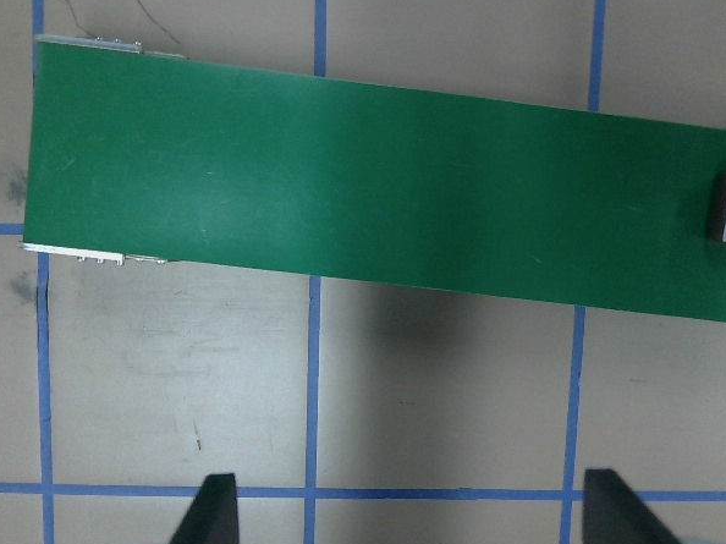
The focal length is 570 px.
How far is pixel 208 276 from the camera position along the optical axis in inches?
19.91

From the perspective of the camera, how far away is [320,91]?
42.8 centimetres

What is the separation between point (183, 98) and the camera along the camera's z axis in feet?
1.396

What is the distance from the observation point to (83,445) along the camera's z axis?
51.5 cm

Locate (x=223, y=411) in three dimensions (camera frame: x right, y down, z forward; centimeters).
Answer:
(-12.8, 12.7, 51.6)

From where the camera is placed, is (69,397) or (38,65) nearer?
(38,65)

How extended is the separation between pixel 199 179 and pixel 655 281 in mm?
365

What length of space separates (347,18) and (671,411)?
46.2 centimetres

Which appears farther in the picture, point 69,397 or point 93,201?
point 69,397

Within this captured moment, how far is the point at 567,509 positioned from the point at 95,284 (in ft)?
1.581

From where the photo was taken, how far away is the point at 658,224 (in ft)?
1.465

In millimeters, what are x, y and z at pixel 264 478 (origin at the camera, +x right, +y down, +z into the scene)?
(-91, 191, 522)

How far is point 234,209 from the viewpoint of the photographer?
429mm

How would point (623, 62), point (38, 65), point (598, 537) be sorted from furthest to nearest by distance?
point (623, 62), point (38, 65), point (598, 537)

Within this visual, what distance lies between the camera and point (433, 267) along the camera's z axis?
43.6cm

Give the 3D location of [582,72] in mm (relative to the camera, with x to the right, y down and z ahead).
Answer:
(193, -176, 499)

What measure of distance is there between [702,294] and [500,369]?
17.6 cm

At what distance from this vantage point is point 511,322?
0.515 m

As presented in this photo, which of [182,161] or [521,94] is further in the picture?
[521,94]

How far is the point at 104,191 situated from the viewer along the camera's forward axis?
426 millimetres

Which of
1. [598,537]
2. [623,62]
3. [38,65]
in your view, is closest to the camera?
[598,537]

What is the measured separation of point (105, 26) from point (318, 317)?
31.1 cm

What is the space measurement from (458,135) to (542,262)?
118mm
